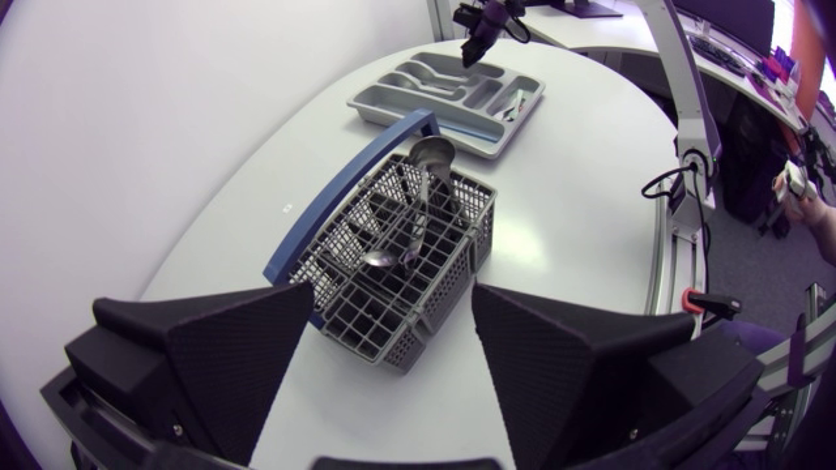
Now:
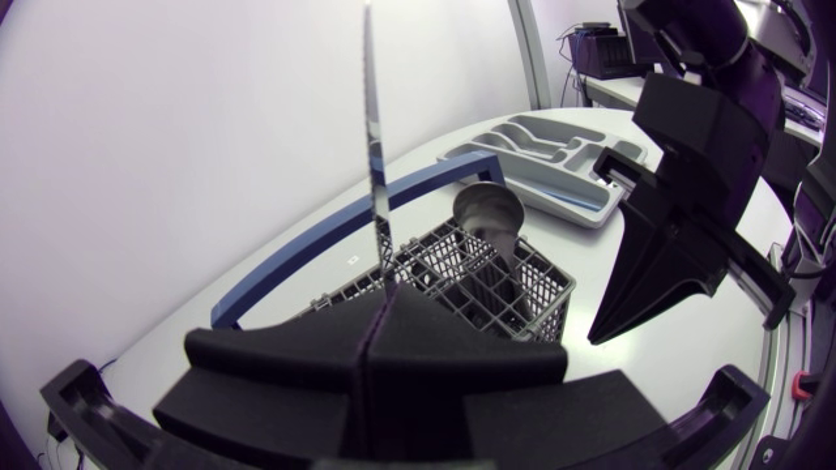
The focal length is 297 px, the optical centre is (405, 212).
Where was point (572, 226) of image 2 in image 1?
[474, 157]
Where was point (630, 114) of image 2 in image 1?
[531, 49]
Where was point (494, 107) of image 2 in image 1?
[396, 37]
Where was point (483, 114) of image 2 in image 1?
[386, 46]
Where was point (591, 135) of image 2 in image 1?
[490, 71]
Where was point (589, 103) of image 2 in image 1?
hidden
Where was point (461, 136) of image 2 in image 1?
[367, 77]
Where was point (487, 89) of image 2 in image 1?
[390, 22]
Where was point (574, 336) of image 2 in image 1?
hidden
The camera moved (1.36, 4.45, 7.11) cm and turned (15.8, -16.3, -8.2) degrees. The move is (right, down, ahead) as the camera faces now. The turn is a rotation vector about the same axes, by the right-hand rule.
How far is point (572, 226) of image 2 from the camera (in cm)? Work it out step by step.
Match in image 1: (474, 157)
Lens distortion: too large to triangulate
Estimated depth ≈ 39.1 cm
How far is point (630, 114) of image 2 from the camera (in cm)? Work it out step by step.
Match in image 1: (531, 49)
Lens distortion: too large to triangulate
Estimated depth ≈ 64.3 cm
